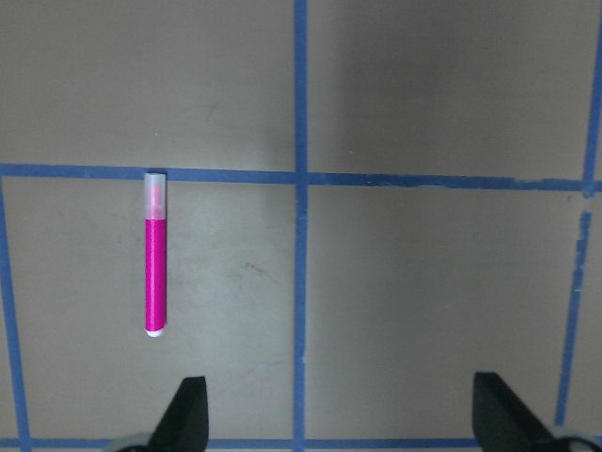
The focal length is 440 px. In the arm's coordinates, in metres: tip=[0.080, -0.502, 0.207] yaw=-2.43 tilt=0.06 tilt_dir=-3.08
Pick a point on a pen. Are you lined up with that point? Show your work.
Pen: at (155, 267)
Spot straight below the gripper: (308, 259)
Error right in the picture ≈ -0.125 m
Error up in the picture ≈ -0.001 m
Picture right, in the arm's axes = (cos(yaw), sin(yaw)) = (cos(-2.43), sin(-2.43)) = (-0.757, -0.653)
Picture up, in the arm's axes = (-sin(yaw), cos(yaw)) = (0.653, -0.757)
Move = error right · picture right + error up · picture up = -0.125 · (-0.757, -0.653) + (-0.001) · (0.653, -0.757) = (0.094, 0.082) m
Goal = tip + move = (0.080, -0.502) + (0.094, 0.082) = (0.174, -0.420) m
Distance to move = √(0.094² + 0.082²) = 0.125 m
Lined up (within 0.02 m)? 0.125 ≥ 0.02, so no
